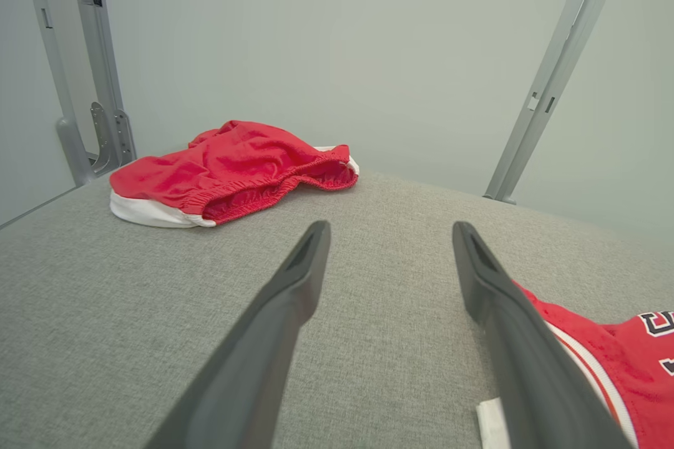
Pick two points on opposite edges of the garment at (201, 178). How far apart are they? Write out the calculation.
True size ≈ 20.4 cm
Endpoints: (110, 205), (313, 147)
Apparent size = √((313 - 110)² + (205 - 147)²) = 211 px
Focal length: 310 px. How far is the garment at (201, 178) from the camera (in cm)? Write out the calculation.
Distance = focal length × true size / apparent size = 310 × 20.4 / 211 = 30.0 cm
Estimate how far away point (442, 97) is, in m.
0.625
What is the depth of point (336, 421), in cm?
16.8
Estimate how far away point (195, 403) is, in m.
0.055
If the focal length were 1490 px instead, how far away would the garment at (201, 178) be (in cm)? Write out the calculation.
Distance = focal length × true size / apparent size = 1490 × 20.4 / 211 = 144.1 cm
